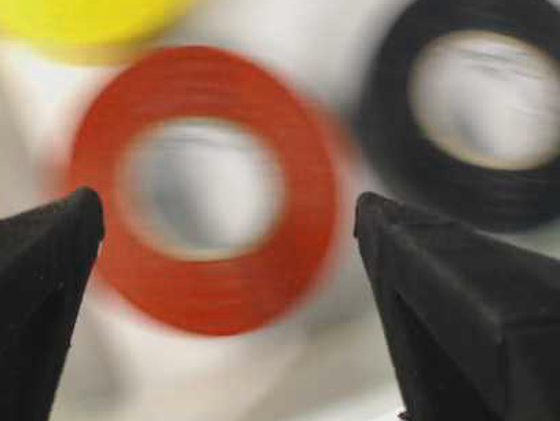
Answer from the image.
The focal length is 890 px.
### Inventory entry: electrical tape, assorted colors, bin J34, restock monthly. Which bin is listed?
J34

### Camera distance of the point at (273, 81)?
22.8 cm from the camera.

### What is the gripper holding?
Nothing; its jaws are open

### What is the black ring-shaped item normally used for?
Taping or insulating things

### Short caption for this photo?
Gripper above colored tape rolls

### Can you tell how far the point at (187, 381) is from the camera?
23.1 cm from the camera.

### What's the distance to the red-orange roll at pixel (202, 189) from the camera position?
It's about 23.9 cm away.

### Judging by depth only, is the black roll at pixel (493, 101) nearer to the viewer than the point at (365, 252)? Return a boolean.
False

